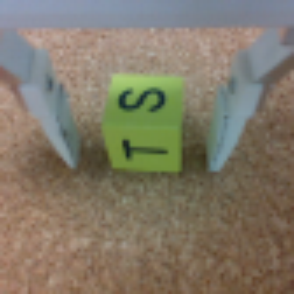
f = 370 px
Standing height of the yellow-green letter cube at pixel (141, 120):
34 mm.
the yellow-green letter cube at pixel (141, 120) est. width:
34 mm.
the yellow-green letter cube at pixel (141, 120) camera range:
163 mm.
